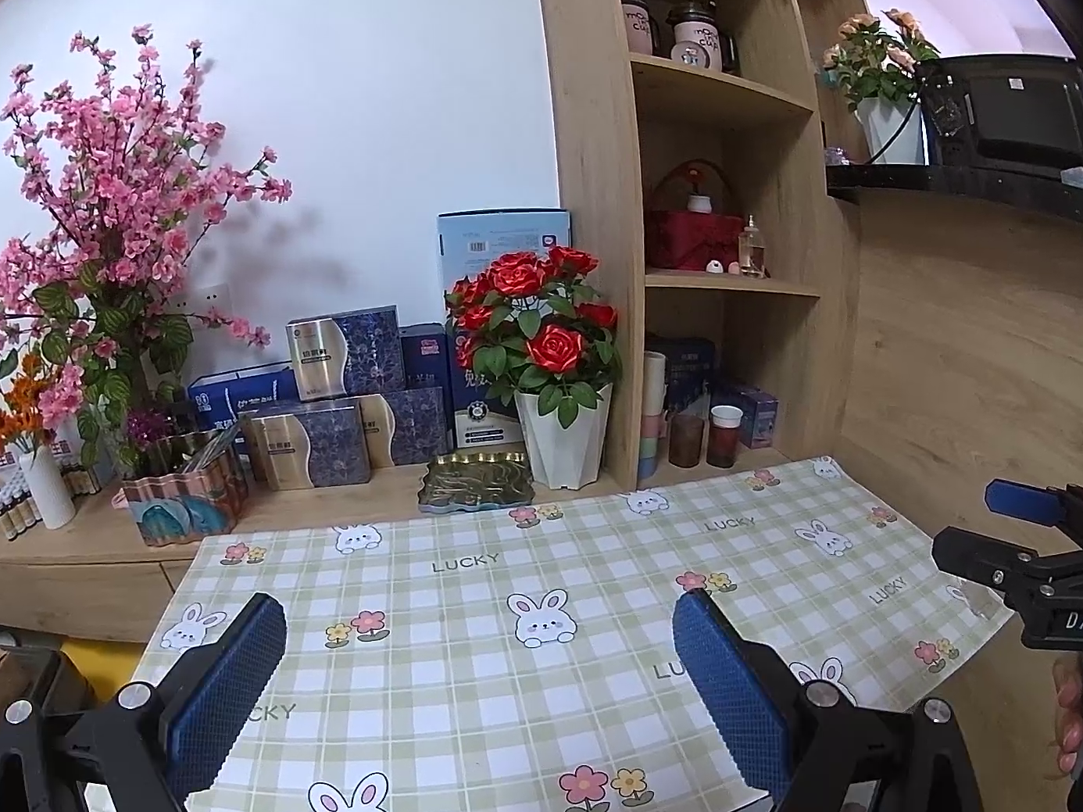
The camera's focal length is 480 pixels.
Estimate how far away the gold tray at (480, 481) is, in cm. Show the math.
True size ≈ 20.7 cm
Opposite edges: (423, 485), (531, 477)
Size in pixels = sqrt((531 - 423)^2 + (485 - 477)^2) = 108 px
Distance = focal length * true size / size in pixels = 480 * 20.7 / 108 = 92.0 cm
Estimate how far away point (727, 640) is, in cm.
8.6
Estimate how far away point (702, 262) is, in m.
0.863
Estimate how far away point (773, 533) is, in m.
0.633
